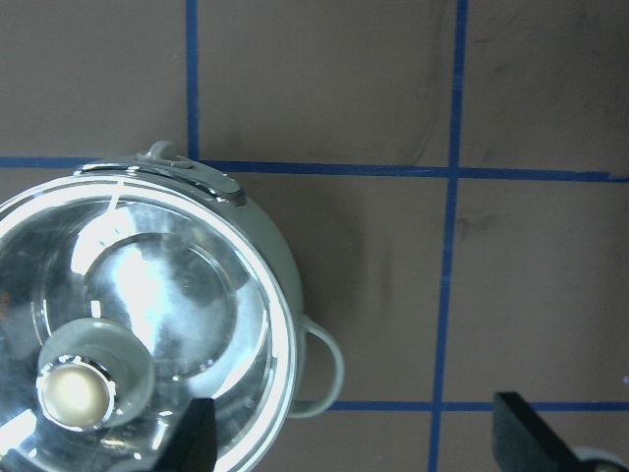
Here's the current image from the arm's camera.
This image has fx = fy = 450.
Tell me the distance from the viewpoint to the spot at pixel (460, 363). No need to be exact.
48 cm
Is the spot at pixel (186, 260) set back farther from the camera than the spot at pixel (391, 138)? True or false?
false
What distance is the spot at pixel (534, 325) from the camera at? No need to be exact.
47 cm
Kindly provide the distance between the spot at pixel (108, 78) and the spot at pixel (460, 363). No need to be exact.
45 cm
Based on this photo, what's the distance between the spot at pixel (186, 260) and the spot at pixel (353, 275)? No need to be exact.
17 cm
